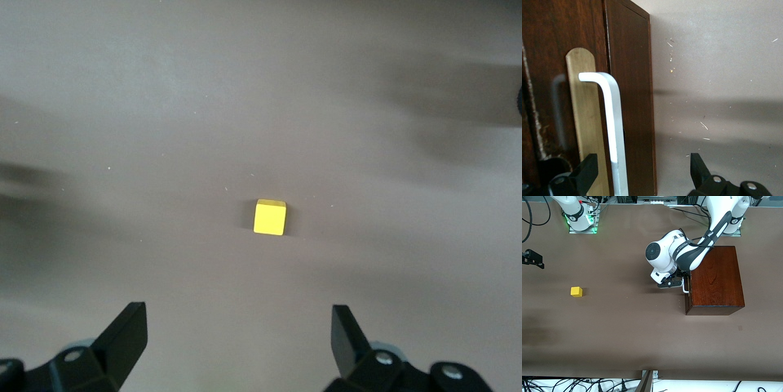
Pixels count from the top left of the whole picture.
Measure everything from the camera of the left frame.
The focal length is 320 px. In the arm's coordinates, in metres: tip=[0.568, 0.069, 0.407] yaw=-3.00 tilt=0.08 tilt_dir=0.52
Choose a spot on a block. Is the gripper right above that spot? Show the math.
Block: at (269, 217)
Spot straight below the gripper: (271, 197)
Error right in the picture ~ -0.002 m
Error up in the picture ~ -0.027 m
Picture right, in the arm's axes = (cos(yaw), sin(yaw)) = (cos(-3.00), sin(-3.00)) = (-0.990, -0.141)
Picture up, in the arm's axes = (-sin(yaw), cos(yaw)) = (0.141, -0.990)
Move = error right * picture right + error up * picture up = -0.002 * (-0.990, -0.141) + (-0.027) * (0.141, -0.990) = (-0.002, 0.027) m
Goal = tip + move = (0.568, 0.069) + (-0.002, 0.027) = (0.566, 0.096) m
Length of the move = sqrt((-0.002)**2 + 0.027**2) = 0.027 m
Lined up (within 0.02 m)? 0.027 >= 0.02, so no
